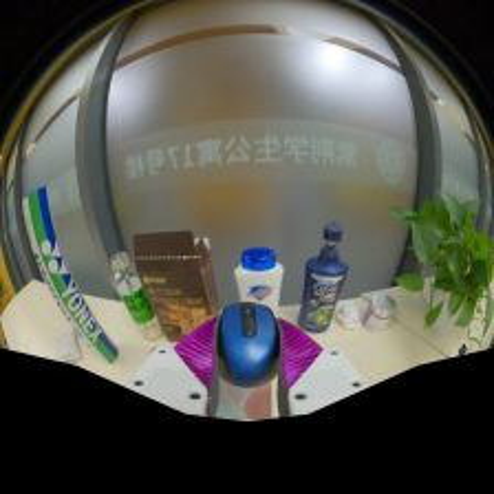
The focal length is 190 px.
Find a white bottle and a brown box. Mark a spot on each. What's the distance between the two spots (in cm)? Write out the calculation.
White bottle: pixel (259, 276), depth ≈ 29.9 cm
Brown box: pixel (175, 270), depth ≈ 27.8 cm
Offset in the image plane ≈ 12.8 cm
Depth offset = 29.9 - 27.8 = 2.1 cm
Straight-line distance = √(offset in the image plane² + depth offset²) = √(12.8² + 2.1²) = 13.0 cm
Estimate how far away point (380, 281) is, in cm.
56.7
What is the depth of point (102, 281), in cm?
58.1
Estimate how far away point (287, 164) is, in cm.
40.7
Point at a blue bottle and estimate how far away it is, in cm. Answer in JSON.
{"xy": [325, 274], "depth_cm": 30.7}
